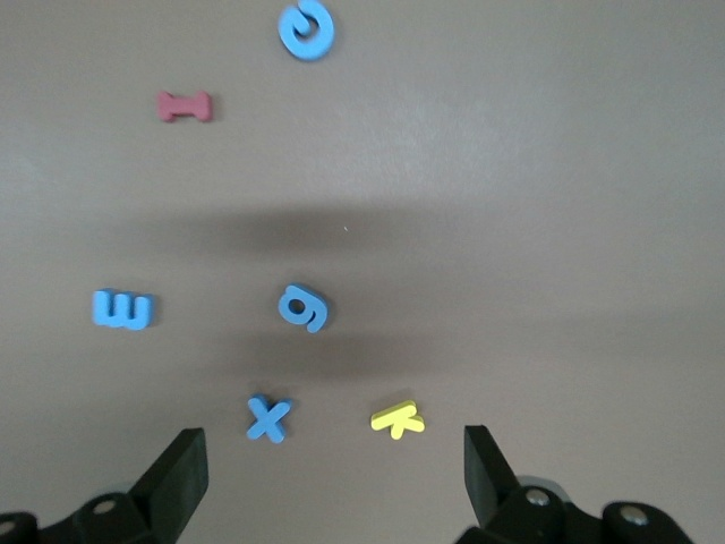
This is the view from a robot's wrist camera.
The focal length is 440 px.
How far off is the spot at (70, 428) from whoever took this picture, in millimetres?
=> 330 millimetres
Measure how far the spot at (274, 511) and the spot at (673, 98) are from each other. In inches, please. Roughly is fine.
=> 16 inches
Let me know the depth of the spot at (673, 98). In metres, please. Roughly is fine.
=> 0.28 metres
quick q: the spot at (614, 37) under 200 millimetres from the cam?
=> no
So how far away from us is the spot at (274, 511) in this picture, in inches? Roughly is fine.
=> 13 inches
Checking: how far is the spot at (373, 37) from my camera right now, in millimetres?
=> 276 millimetres
